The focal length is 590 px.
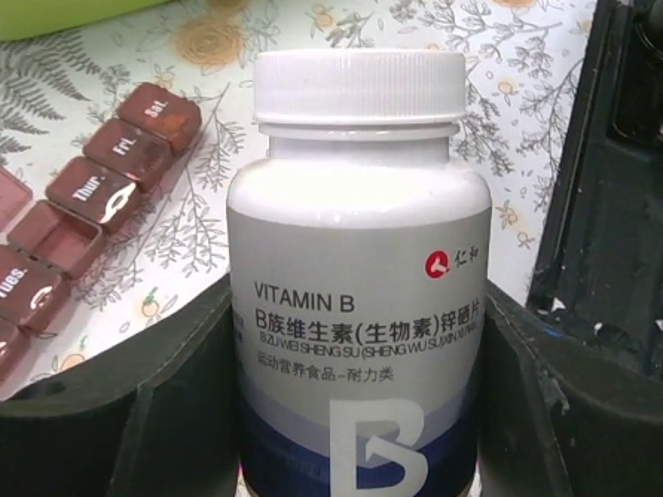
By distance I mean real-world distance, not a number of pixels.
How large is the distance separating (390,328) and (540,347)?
0.024 m

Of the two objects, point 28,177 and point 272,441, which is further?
point 28,177

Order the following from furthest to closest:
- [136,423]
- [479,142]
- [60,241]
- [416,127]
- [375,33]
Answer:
[375,33] → [479,142] → [60,241] → [416,127] → [136,423]

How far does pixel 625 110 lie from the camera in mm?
360

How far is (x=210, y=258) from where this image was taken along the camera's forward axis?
1.011 feet

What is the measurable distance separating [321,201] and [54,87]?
31.9cm

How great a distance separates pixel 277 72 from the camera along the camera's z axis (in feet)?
0.318

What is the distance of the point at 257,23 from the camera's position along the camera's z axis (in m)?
0.381

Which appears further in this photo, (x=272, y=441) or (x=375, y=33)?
(x=375, y=33)

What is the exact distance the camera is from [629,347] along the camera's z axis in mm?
298

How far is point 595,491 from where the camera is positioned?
0.200 feet

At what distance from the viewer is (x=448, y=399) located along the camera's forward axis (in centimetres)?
10.3

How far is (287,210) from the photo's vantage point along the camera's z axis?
9.4 centimetres

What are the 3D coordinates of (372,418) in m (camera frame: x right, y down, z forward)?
(0.007, 0.028, 0.099)

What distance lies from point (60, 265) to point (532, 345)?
24.8 centimetres

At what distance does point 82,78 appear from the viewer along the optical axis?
1.163 ft

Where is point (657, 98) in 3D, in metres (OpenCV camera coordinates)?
(0.214, -0.098, 0.363)

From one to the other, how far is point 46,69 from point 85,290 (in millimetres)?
151

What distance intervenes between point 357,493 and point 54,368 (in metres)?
0.224

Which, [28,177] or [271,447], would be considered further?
[28,177]

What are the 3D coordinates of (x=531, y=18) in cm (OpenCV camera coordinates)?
(14.2, -16.3, 39.7)

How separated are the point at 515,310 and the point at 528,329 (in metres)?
0.011

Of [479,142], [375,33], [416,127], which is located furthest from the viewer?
[375,33]
